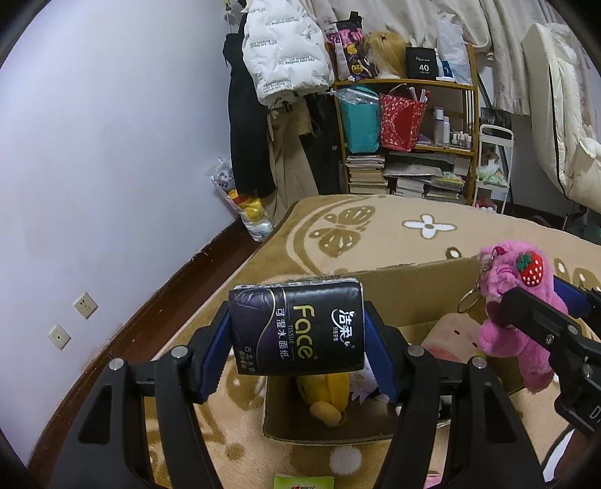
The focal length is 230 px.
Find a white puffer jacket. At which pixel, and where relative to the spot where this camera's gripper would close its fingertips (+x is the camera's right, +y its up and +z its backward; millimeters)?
(286, 49), offset (-42, 745, -486)

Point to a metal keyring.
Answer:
(470, 299)

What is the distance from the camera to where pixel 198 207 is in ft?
3.57

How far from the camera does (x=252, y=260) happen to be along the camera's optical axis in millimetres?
465

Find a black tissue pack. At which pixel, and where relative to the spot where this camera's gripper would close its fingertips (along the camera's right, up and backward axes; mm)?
(297, 329), offset (0, -2, 32)

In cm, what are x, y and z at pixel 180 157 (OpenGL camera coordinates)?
(-54.3, 40.9, -92.8)

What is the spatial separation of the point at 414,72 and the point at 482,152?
1.724 ft

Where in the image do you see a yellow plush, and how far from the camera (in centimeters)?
[327, 393], 15.4 centimeters

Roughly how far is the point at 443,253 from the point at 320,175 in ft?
2.96

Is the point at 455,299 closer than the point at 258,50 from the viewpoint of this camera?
Yes

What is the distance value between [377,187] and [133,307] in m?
1.32

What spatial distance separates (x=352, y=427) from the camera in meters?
0.17

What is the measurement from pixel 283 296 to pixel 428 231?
40.8 cm

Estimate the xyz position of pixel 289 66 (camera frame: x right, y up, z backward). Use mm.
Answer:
(-27, 628, -637)

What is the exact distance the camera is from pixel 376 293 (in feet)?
0.73

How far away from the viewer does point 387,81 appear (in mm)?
790

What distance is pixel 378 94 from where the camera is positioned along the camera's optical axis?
0.85 meters

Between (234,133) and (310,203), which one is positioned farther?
(234,133)

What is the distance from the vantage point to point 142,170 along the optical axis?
2.564ft

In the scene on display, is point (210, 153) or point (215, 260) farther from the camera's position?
point (215, 260)

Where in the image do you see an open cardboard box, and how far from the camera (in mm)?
[409, 280], 210 mm

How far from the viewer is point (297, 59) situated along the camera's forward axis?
0.64 meters

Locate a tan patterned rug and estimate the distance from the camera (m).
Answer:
[425,230], 0.412 m
